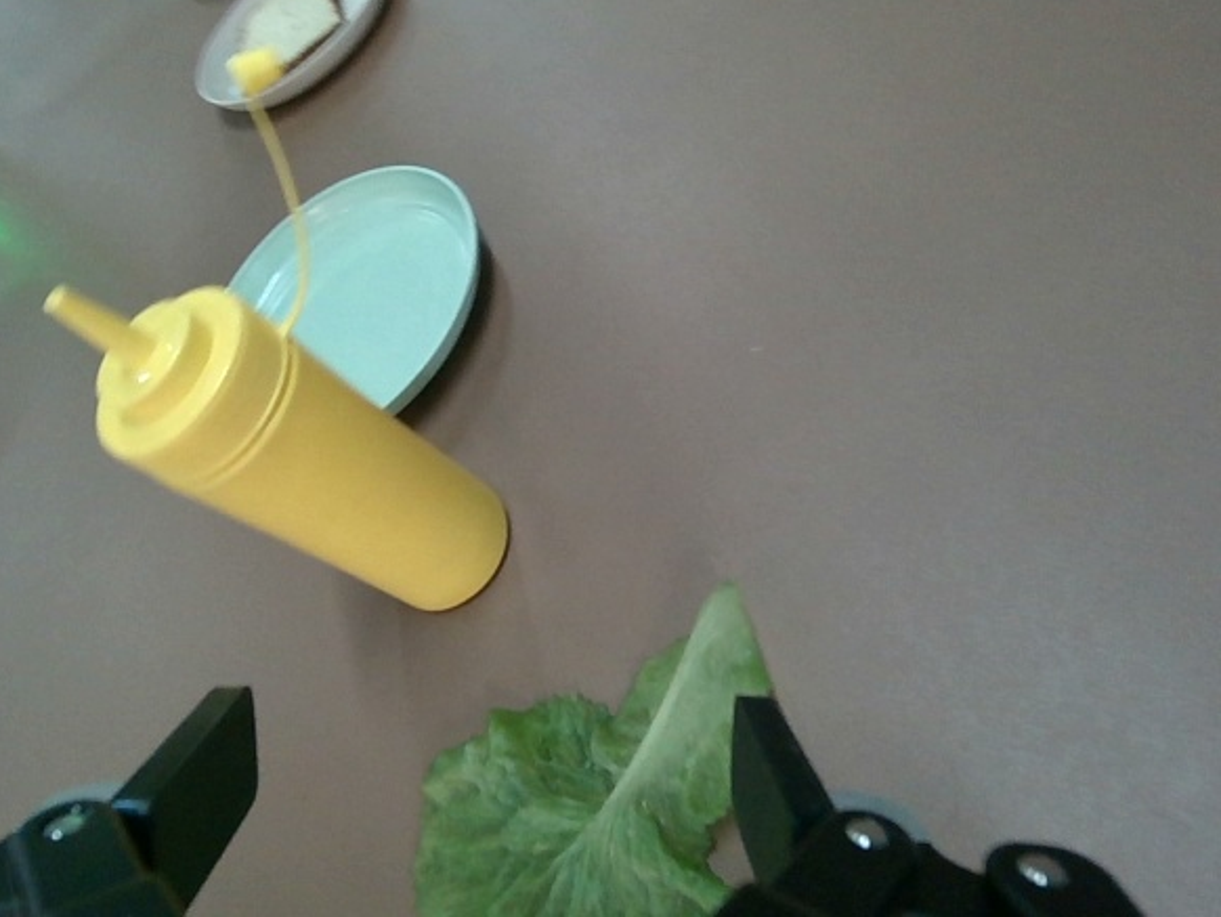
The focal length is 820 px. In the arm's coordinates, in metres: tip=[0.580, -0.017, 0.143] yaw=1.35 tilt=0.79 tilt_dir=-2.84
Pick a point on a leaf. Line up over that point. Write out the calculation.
Leaf: at (580, 811)
Going straight down, the gripper lands at: (703, 783)
Gap right in the picture ≈ -0.045 m
Gap up in the picture ≈ -0.005 m
Picture right, in the arm's axes = (cos(yaw), sin(yaw)) = (cos(1.35), sin(1.35)) = (0.219, 0.976)
Picture up, in the arm's axes = (-sin(yaw), cos(yaw)) = (-0.976, 0.219)
Move = gap right · picture right + gap up · picture up = -0.045 · (0.219, 0.976) + (-0.005) · (-0.976, 0.219) = (-0.005, -0.045) m
New position = tip + move = (0.580, -0.017) + (-0.005, -0.045) = (0.575, -0.062) m
Distance to move = √((-0.005)² + (-0.045)²) = 0.045 m
Lined up before the move (within 0.02 m)? 0.045 ≥ 0.02, so no
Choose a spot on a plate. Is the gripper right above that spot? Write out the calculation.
Plate: at (393, 233)
Going straight down, the gripper lands at: (703, 783)
Gap right in the picture ≈ -0.160 m
Gap up in the picture ≈ 0.322 m
Picture right, in the arm's axes = (cos(yaw), sin(yaw)) = (cos(1.35), sin(1.35)) = (0.219, 0.976)
Picture up, in the arm's axes = (-sin(yaw), cos(yaw)) = (-0.976, 0.219)
Move = gap right · picture right + gap up · picture up = -0.160 · (0.219, 0.976) + 0.322 · (-0.976, 0.219) = (-0.349, -0.086) m
New position = tip + move = (0.580, -0.017) + (-0.349, -0.086) = (0.231, -0.103) m
Distance to move = √((-0.349)² + (-0.086)²) = 0.359 m
Lined up (within 0.02 m)? 0.359 ≥ 0.02, so no
